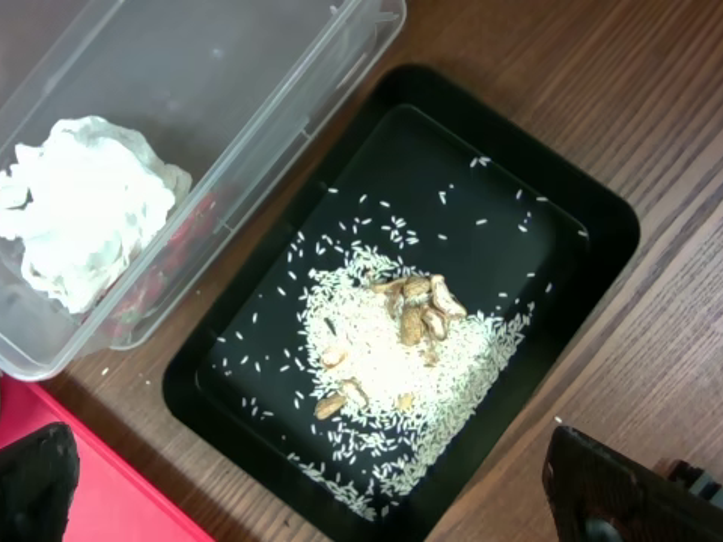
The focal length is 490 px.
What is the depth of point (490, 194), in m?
0.332
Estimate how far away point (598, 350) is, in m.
0.325
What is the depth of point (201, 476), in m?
0.336
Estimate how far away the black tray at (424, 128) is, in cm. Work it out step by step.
True size: about 27.3 cm
Edge pixels: (269, 489), (531, 138)
Size in pixels = sqrt((531 - 269)^2 + (489 - 138)^2) = 438 px
Distance = focal length * true size / size in pixels = 490 * 27.3 / 438 = 30.5 cm
